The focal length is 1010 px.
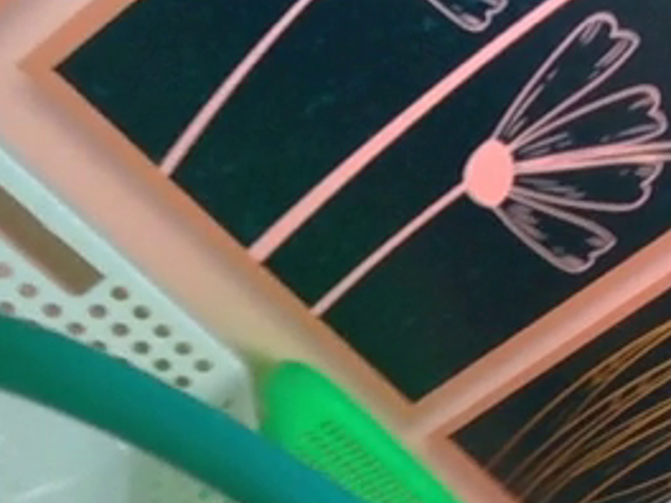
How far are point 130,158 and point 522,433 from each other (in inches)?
13.27

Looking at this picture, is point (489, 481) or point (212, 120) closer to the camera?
point (212, 120)

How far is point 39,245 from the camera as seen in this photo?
50.3 centimetres

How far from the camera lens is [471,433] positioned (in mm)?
698

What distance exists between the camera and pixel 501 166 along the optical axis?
22.90 inches

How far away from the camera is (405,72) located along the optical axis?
0.541m

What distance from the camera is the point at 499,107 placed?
0.561 meters

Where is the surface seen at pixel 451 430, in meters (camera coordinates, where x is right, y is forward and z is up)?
(0.080, 0.692, -0.125)

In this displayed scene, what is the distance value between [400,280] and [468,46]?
0.148 metres

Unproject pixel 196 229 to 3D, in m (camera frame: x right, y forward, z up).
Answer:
(-0.073, 0.571, 0.010)

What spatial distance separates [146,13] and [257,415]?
199 mm

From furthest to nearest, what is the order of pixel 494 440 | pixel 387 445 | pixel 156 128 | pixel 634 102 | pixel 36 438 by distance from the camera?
pixel 494 440
pixel 387 445
pixel 634 102
pixel 156 128
pixel 36 438

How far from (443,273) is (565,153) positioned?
4.02 inches

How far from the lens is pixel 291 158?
558mm

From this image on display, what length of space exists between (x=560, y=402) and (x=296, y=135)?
283 millimetres

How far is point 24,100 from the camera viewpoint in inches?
20.32

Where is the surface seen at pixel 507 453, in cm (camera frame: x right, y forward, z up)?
(12.4, 71.4, -14.6)

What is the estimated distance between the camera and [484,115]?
0.563m

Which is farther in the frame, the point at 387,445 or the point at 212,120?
the point at 387,445

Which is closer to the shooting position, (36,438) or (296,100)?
(36,438)

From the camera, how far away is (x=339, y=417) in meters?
0.601

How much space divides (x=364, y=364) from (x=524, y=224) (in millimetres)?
135

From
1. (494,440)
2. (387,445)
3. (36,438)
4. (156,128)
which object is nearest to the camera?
(36,438)
